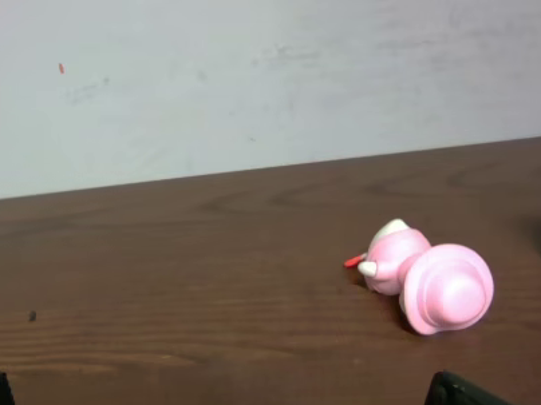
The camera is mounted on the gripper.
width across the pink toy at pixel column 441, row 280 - 6 cm
